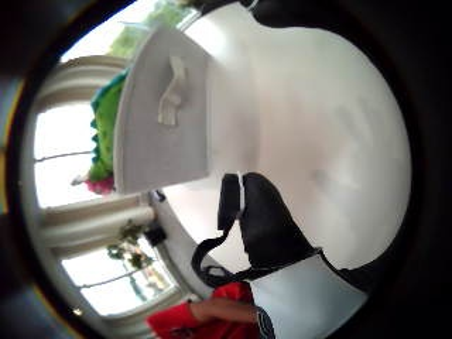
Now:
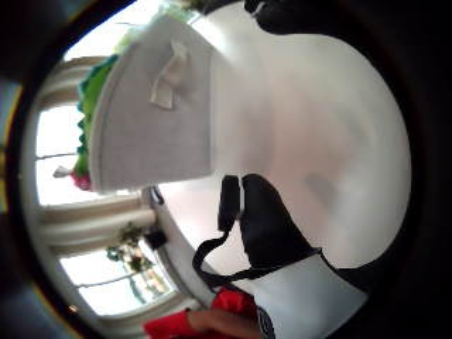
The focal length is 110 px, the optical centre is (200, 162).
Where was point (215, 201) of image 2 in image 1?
[215, 200]
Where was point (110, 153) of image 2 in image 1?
[130, 167]
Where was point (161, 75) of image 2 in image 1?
[164, 97]
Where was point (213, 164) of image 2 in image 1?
[210, 168]
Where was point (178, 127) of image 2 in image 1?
[181, 141]
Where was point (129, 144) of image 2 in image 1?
[144, 159]
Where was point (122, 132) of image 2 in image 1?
[138, 150]
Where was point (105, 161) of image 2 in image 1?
[127, 174]
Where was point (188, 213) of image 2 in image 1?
[189, 210]
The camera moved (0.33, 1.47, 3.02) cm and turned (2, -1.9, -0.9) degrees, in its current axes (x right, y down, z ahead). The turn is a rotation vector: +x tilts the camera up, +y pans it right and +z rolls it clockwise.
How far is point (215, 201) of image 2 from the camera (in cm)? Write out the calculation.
In image 1: (215, 200)
Lens distortion: small
Without the rotation = (215, 200) rotated by (-2, 1.9, 0.9) degrees = (218, 205)
Parallax in y = 205 - 201 = 4 px, too small to triangulate
Depth ≈ 15.4 cm
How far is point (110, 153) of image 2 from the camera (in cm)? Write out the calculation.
In image 1: (130, 167)
Lens distortion: too large to triangulate
Depth ≈ 7.0 cm
